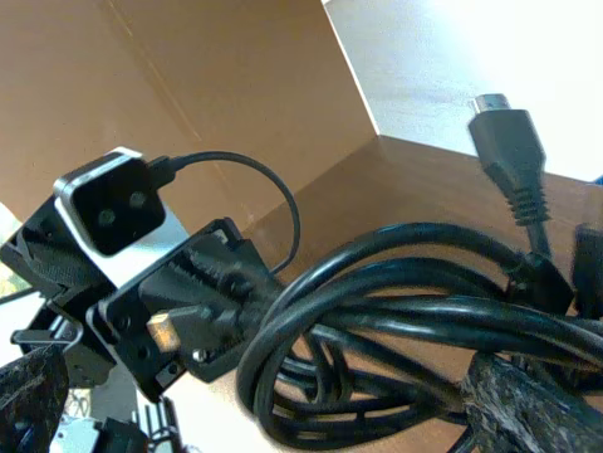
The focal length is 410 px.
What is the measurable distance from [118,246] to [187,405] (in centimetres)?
55.0

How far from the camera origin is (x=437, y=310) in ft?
0.324

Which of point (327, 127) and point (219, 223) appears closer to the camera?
point (219, 223)

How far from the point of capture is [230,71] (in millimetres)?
920

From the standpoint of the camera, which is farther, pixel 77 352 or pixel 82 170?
pixel 77 352

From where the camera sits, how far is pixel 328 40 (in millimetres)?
1003

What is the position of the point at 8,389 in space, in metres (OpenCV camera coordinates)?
(-0.053, 0.029, 0.069)

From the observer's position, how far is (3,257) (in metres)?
0.257

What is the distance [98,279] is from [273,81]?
800mm

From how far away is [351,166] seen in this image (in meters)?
1.061

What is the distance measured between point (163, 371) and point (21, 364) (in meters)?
0.159

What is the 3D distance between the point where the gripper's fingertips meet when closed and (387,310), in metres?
0.032

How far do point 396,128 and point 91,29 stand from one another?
72.6 centimetres

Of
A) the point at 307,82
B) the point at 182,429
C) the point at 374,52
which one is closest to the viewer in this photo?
the point at 182,429

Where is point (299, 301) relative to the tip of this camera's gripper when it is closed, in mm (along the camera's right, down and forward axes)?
(7, -16, 8)

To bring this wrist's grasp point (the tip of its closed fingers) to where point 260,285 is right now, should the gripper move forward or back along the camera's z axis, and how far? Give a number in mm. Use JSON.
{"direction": "forward", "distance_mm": 103}

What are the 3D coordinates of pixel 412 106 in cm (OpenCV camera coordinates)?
(24.7, -26.9, 93.2)

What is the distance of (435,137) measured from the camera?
93.3 centimetres

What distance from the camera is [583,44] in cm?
54.2

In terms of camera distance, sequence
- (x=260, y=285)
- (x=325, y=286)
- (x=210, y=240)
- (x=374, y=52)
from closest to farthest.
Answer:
(x=325, y=286)
(x=260, y=285)
(x=210, y=240)
(x=374, y=52)

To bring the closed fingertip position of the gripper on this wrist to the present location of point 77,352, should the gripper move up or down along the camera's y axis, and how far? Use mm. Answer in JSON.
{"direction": "down", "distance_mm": 58}

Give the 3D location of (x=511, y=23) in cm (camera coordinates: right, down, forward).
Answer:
(30.1, -29.1, 60.3)

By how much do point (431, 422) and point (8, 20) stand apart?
951 millimetres

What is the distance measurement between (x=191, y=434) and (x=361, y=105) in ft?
2.839

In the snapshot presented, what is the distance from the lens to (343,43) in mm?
1010

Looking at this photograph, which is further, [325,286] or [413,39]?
[413,39]

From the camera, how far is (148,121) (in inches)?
34.46
